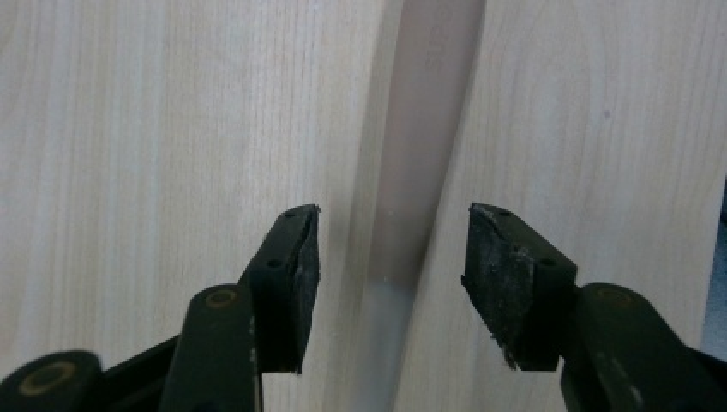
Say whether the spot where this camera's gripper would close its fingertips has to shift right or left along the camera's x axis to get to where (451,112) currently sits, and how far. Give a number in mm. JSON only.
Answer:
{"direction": "right", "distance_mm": 20}

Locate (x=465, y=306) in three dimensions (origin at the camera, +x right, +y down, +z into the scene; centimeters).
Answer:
(3.6, 3.5, 13.2)

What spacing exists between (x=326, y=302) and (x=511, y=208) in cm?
7.3

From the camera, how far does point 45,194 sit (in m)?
0.13

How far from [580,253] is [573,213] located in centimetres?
1.4

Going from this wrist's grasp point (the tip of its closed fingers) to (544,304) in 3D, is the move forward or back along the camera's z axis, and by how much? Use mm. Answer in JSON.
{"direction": "back", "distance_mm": 43}

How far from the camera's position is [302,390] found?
13.3cm

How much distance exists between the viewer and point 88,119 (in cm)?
12.7

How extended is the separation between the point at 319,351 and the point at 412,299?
38 millimetres

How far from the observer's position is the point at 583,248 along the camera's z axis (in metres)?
0.13

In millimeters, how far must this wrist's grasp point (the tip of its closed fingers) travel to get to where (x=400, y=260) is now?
20

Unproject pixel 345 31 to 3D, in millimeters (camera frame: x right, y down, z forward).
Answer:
(-6, -59, 125)

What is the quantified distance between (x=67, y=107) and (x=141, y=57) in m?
0.03

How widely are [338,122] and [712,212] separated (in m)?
0.14

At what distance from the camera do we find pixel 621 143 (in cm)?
12.9

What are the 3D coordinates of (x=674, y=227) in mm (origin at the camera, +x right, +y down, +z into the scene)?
(110, 7, 131)

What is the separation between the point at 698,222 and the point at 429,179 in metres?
0.10

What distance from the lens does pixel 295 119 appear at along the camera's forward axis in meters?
0.13

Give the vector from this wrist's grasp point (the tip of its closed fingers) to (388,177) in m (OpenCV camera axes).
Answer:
(-0.001, -0.017, 0.014)

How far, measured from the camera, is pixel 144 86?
0.13m

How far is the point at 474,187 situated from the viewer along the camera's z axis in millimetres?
129

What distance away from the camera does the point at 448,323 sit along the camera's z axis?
0.434ft
